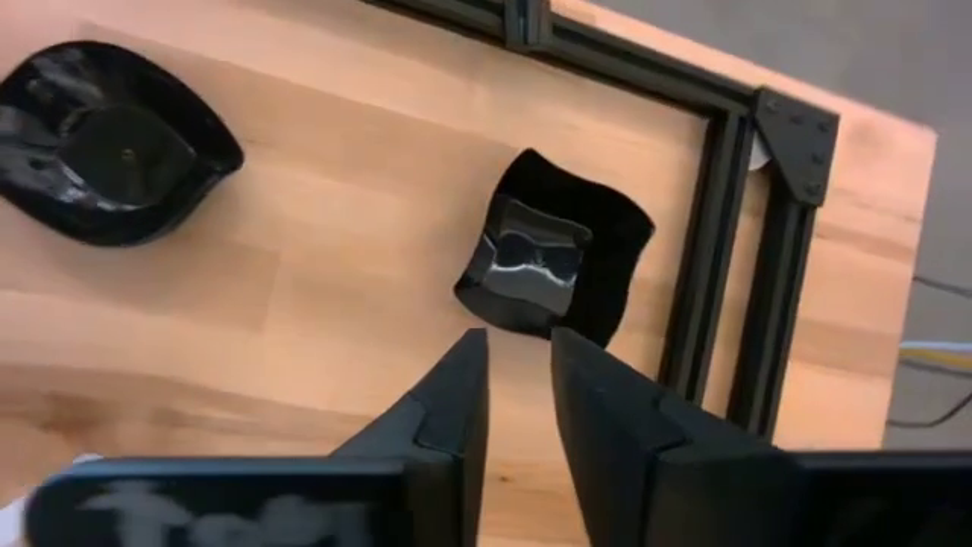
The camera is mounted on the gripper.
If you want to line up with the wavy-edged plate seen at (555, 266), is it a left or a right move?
Right.
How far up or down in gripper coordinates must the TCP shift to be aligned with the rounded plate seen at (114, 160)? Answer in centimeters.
2.4 cm up.
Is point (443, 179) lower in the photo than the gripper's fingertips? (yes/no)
No.
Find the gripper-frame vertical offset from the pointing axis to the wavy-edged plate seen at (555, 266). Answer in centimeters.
4.4 cm down.
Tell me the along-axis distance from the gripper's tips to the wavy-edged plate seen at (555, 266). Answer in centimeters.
Roughly 17.6 cm.
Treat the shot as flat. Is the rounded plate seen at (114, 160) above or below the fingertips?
Above.
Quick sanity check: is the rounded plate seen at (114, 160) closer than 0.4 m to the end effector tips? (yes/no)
Yes.
